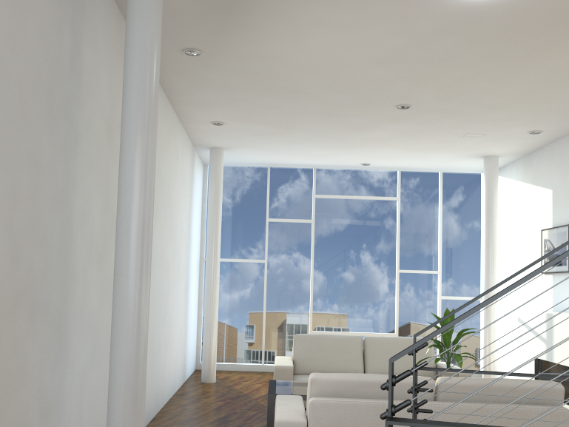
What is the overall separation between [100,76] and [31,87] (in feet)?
2.96

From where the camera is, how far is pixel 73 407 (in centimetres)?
276

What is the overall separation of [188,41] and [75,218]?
1.56 metres

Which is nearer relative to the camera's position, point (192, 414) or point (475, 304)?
point (192, 414)

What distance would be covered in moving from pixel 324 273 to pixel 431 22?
457cm

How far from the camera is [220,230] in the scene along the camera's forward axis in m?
6.74

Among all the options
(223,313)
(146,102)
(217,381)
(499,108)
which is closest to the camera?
(146,102)

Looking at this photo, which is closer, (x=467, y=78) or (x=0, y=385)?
(x=0, y=385)

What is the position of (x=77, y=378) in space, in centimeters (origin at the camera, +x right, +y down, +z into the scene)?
(-90, 72, 280)

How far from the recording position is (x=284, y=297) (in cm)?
770

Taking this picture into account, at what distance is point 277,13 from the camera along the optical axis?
135 inches

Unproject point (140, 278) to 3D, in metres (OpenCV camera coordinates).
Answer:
(-0.58, 0.26, 2.59)

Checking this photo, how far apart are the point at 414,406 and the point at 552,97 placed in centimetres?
324

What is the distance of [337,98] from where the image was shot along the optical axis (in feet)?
16.2

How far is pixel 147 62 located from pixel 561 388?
98.5 inches

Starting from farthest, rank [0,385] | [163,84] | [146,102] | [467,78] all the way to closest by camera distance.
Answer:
[163,84] → [467,78] → [146,102] → [0,385]

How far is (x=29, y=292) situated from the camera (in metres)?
2.22

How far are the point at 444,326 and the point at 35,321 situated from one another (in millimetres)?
1483

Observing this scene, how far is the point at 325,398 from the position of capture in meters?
3.21

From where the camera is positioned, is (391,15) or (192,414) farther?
(192,414)

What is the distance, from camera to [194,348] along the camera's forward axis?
7390mm

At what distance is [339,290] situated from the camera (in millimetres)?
7725

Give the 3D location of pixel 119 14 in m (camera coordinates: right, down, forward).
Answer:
(-0.86, -1.04, 3.43)
